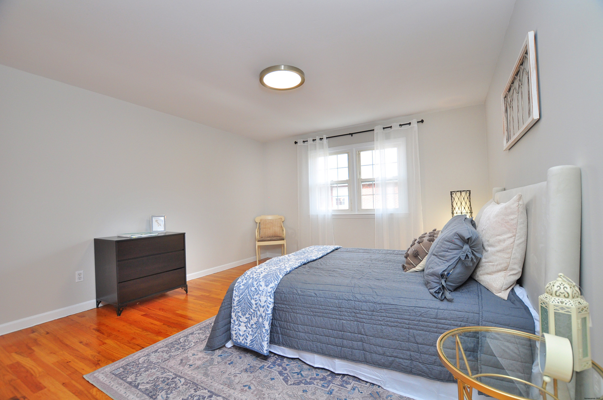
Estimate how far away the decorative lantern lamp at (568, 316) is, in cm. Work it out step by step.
Endpoints: (569, 278), (574, 370)
Actual span ≈ 29.0 cm
Apparent span = sqrt((574 - 569)^2 + (370 - 278)^2) = 92 px
Focal length ≈ 250 px
Distance = focal length * actual span / apparent span = 250 * 29.0 / 92 = 78.8 cm
